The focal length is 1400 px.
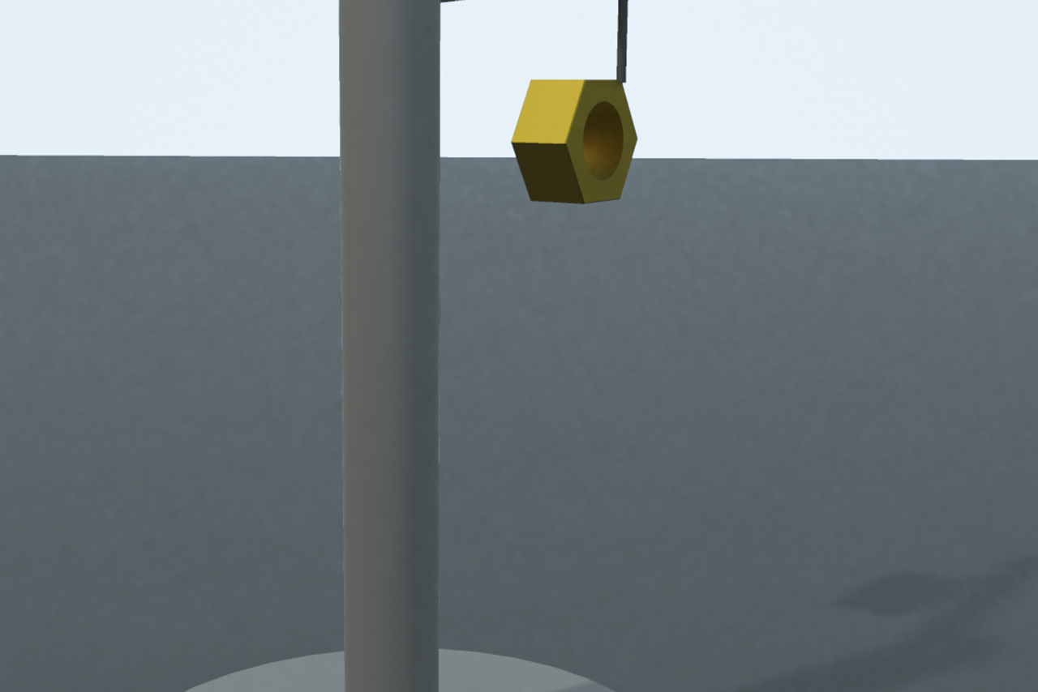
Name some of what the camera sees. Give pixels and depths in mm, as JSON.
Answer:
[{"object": "nut", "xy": [560, 140], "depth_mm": 356}]

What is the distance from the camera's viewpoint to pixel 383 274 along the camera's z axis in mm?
295

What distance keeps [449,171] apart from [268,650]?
10.376 ft

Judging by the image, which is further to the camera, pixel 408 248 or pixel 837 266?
pixel 837 266

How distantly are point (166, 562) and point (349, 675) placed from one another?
0.209 metres

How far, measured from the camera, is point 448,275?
136.4cm

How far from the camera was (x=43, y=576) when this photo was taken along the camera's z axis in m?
0.487

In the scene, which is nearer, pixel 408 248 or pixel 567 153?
pixel 408 248

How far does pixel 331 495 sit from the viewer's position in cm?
59.3

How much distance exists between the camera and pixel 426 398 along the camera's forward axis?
0.303 m

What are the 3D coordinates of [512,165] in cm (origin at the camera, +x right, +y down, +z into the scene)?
(-1.7, -50.6, 392.8)

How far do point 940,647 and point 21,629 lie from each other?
11.26 inches

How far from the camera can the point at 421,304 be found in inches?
11.76

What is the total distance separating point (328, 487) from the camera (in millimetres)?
605

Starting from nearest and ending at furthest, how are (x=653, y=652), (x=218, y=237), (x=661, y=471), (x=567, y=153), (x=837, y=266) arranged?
(x=567, y=153) < (x=653, y=652) < (x=661, y=471) < (x=837, y=266) < (x=218, y=237)

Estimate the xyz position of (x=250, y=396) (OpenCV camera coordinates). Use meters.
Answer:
(-0.151, 0.029, 0.791)

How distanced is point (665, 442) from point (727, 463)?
0.152ft

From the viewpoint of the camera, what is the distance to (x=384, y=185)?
29.2cm
